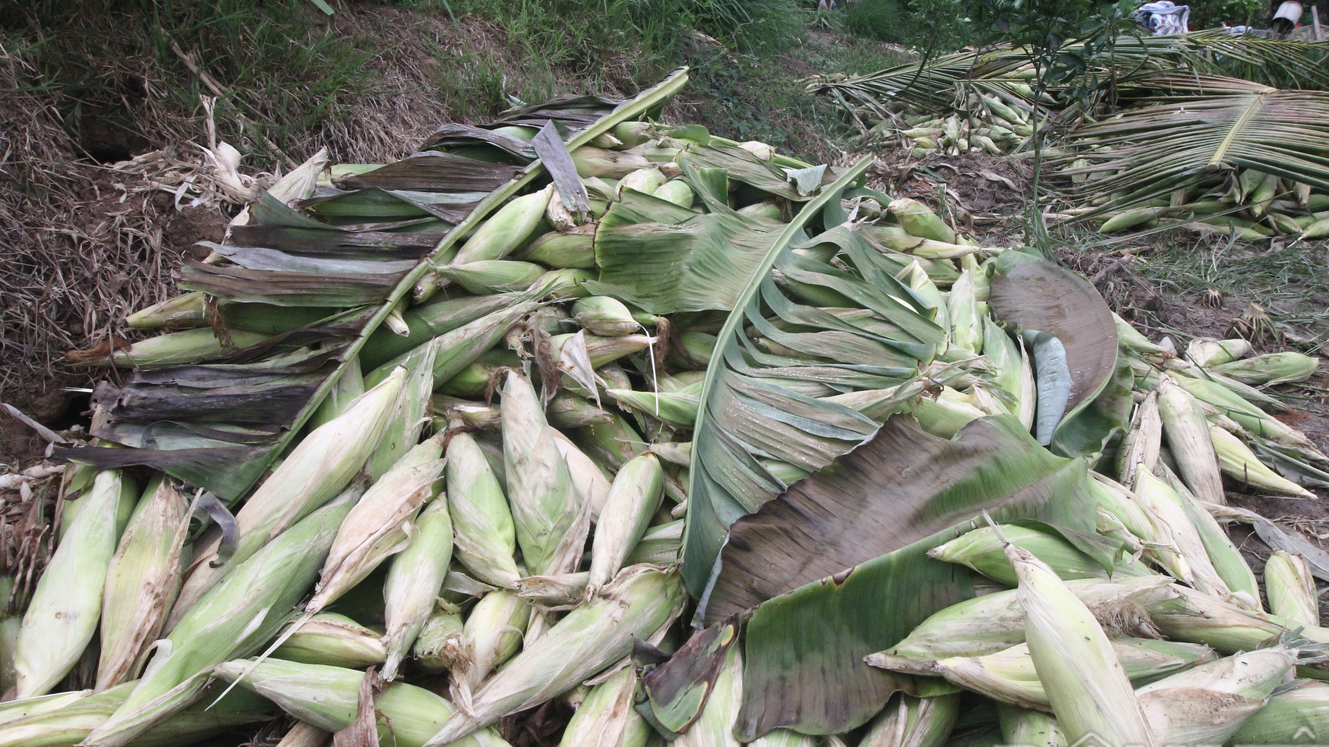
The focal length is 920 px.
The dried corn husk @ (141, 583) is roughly 58 mm across.
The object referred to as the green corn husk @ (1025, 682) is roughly 251 mm long.
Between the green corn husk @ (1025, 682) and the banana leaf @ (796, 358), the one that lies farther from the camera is the banana leaf.
